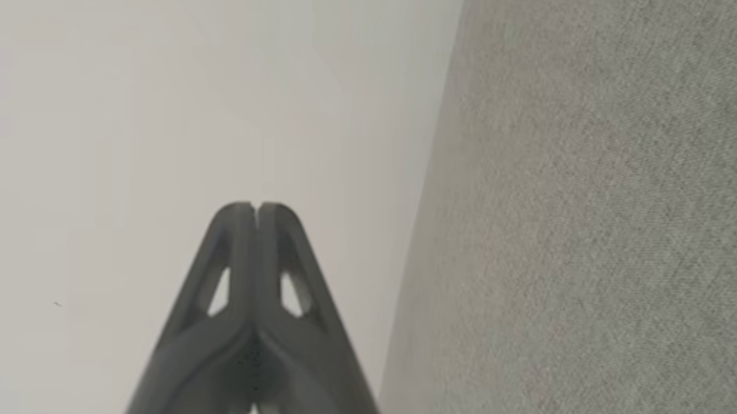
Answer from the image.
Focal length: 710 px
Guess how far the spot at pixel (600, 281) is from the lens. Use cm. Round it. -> around 25cm
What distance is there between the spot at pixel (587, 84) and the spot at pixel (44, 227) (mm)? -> around 481mm
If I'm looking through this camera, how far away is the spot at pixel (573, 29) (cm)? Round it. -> around 26cm
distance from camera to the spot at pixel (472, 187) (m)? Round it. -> around 0.37m
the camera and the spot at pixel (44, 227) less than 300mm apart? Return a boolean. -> false
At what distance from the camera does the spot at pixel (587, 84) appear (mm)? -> around 251mm
